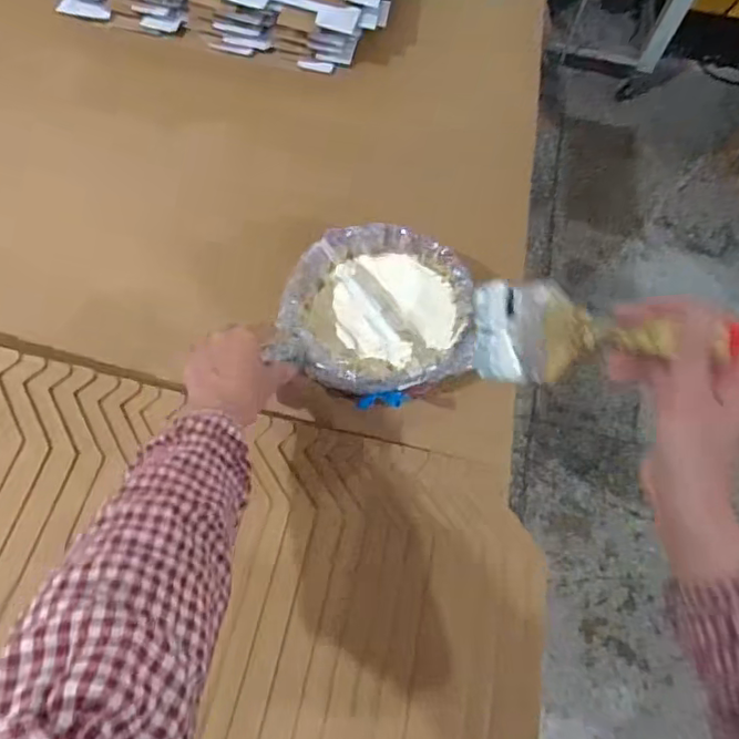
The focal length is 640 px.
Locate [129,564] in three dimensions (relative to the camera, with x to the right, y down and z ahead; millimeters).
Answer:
(-127, 103, 336)

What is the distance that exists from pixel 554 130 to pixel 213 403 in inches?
67.80

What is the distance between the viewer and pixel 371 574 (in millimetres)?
600

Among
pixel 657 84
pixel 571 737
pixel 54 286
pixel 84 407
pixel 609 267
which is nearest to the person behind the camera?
pixel 84 407

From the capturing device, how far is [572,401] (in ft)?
5.028

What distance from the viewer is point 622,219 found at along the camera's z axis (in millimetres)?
1776

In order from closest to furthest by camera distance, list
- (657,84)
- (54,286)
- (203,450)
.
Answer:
(203,450) < (54,286) < (657,84)

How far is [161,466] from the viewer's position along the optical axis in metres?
0.416

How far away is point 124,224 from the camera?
805 millimetres

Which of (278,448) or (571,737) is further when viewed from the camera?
(571,737)

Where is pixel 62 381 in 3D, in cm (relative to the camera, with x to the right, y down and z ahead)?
(-29.9, 1.2, 62.0)

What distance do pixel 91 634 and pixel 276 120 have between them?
74.2 cm

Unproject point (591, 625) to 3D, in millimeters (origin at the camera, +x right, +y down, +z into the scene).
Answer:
(456, 527, 1333)

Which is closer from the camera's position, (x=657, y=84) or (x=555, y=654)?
(x=555, y=654)

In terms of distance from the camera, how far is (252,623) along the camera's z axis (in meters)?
0.562

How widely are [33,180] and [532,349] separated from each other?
2.126 ft

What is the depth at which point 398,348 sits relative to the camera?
623 mm

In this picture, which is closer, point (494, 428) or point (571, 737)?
point (494, 428)

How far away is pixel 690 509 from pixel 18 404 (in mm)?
563

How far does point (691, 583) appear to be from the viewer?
0.369 meters

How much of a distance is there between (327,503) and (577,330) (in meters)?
0.305

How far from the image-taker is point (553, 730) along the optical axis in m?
1.228

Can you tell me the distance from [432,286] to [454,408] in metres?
0.138
